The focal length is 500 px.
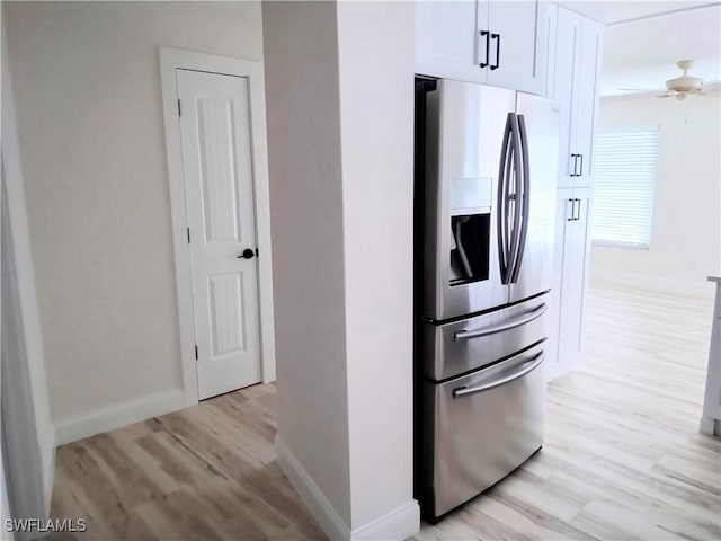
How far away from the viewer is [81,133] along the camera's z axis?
2670mm

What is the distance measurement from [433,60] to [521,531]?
1.92 meters

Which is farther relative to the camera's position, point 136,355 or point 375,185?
point 136,355

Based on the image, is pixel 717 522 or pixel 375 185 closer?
pixel 375 185

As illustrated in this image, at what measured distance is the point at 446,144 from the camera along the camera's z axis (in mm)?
1846

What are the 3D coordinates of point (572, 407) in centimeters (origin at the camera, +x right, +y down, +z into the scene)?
(132, 85, 312)

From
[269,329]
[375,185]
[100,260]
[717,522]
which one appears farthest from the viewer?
[269,329]

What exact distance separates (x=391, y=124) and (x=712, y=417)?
246cm

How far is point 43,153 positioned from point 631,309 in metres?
5.51

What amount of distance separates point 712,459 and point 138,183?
11.2ft

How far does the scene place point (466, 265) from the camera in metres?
2.07

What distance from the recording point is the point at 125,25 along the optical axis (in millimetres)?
2734

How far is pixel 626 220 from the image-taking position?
21.8ft

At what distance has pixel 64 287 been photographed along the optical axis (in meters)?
2.71

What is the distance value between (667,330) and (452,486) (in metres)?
3.59

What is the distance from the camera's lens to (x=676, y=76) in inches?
209

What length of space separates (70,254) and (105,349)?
1.91 feet

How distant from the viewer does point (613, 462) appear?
2.50 meters

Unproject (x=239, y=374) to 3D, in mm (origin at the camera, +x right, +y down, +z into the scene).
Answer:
(-838, 721, 3465)

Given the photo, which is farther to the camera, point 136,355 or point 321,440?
point 136,355

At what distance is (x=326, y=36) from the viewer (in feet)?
5.46

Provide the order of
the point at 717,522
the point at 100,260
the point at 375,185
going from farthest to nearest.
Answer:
the point at 100,260 → the point at 717,522 → the point at 375,185

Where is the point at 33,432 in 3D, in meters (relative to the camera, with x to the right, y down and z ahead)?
(-1.30, 0.64, 1.98)
